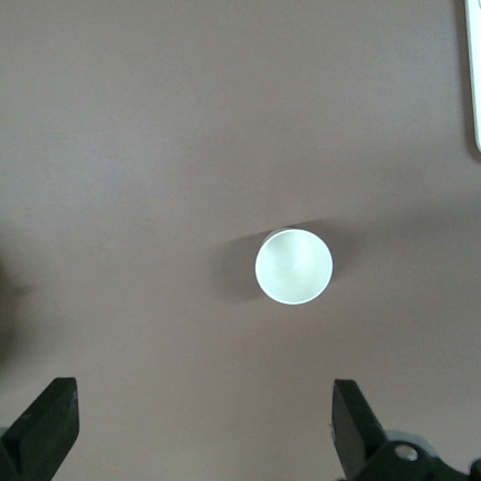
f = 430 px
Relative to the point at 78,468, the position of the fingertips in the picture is higher.
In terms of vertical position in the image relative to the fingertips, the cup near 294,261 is further up.
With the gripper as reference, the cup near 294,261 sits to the right.
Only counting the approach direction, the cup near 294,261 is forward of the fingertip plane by 34.9 centimetres.
